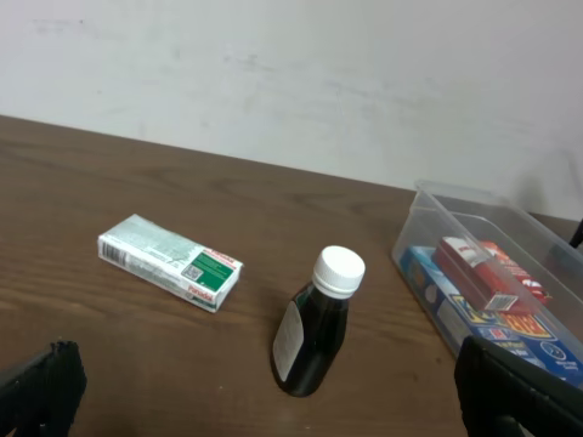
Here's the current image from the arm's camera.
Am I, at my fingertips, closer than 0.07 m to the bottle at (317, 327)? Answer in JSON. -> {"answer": false}
